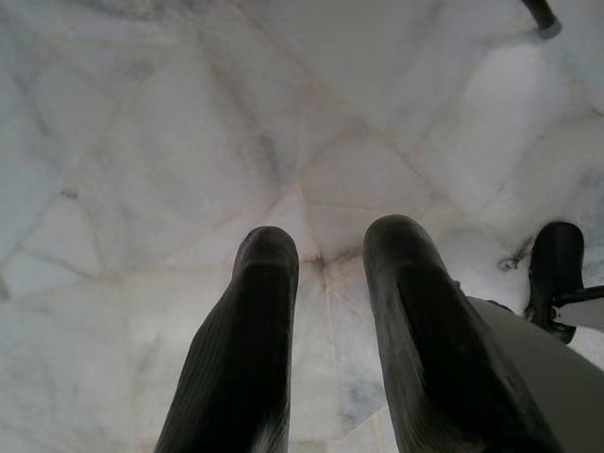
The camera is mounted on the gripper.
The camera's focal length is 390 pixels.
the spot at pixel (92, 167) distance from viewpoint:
26.8 inches
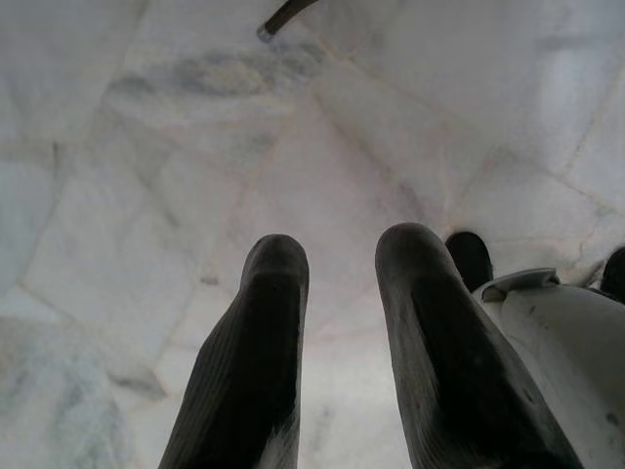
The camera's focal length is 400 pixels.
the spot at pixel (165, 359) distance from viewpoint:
28.1 inches
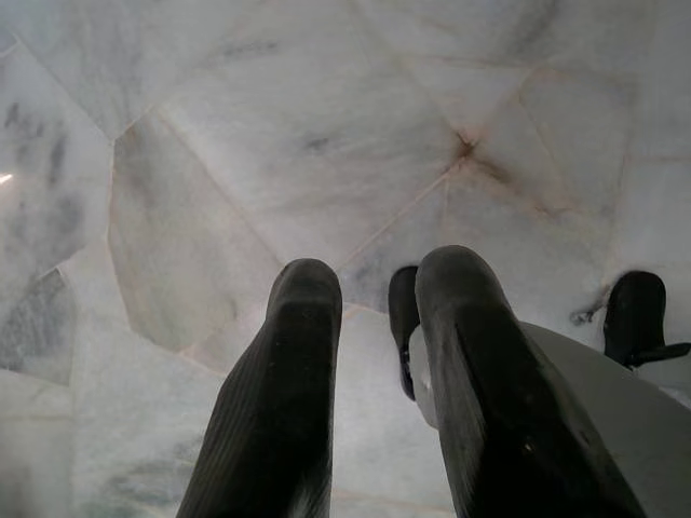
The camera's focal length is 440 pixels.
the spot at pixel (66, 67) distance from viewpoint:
26.4 inches
